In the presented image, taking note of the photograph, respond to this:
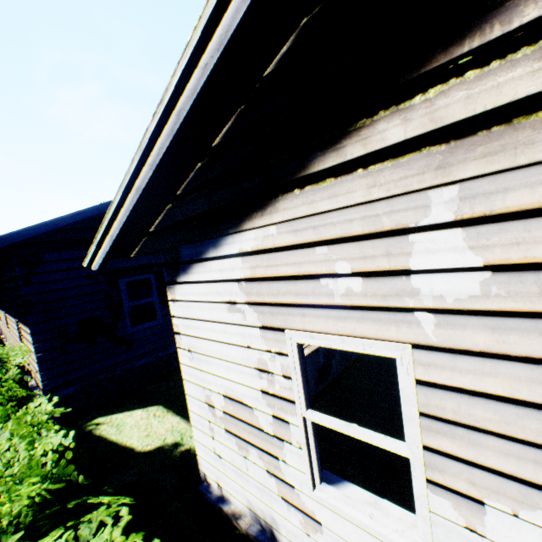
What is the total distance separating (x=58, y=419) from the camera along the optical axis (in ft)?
21.8

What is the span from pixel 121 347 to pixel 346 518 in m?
7.36

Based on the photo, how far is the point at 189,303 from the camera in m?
3.46

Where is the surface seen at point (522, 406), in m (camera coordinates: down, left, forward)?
(0.71, -1.30, 1.41)

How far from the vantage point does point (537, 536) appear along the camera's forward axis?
1.45 m

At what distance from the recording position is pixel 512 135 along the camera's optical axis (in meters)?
1.27

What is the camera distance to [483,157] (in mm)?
1352

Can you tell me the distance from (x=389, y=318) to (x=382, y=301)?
0.41 ft

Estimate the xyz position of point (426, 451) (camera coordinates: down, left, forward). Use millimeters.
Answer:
(1181, -1015, 1771)

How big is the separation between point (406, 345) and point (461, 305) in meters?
0.41

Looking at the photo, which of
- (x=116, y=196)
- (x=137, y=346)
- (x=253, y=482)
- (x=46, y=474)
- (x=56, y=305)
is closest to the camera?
(x=46, y=474)

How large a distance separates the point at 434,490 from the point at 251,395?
1716 millimetres

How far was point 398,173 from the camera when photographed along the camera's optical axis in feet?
5.30

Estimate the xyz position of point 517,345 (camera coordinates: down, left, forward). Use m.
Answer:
(0.38, -1.25, 1.38)

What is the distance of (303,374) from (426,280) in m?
1.34

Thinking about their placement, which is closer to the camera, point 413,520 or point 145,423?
point 413,520

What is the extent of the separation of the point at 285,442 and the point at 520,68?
10.3 feet

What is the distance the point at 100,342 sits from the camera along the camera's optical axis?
7.39 metres

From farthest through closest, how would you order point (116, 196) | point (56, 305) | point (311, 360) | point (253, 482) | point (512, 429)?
point (56, 305), point (311, 360), point (253, 482), point (116, 196), point (512, 429)

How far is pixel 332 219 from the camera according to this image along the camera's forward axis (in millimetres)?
1950

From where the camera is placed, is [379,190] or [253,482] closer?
[379,190]

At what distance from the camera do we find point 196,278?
3262 mm

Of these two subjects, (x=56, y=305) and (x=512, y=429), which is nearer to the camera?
(x=512, y=429)
